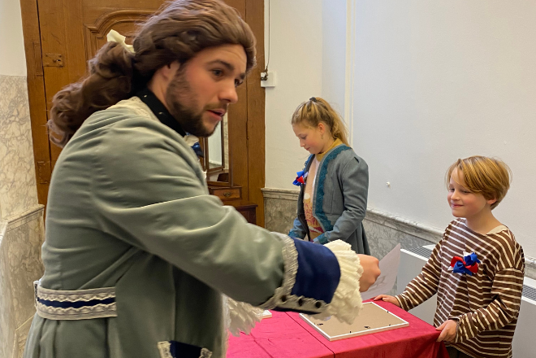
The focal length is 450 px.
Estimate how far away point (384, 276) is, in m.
1.788
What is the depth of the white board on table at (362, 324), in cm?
153.1
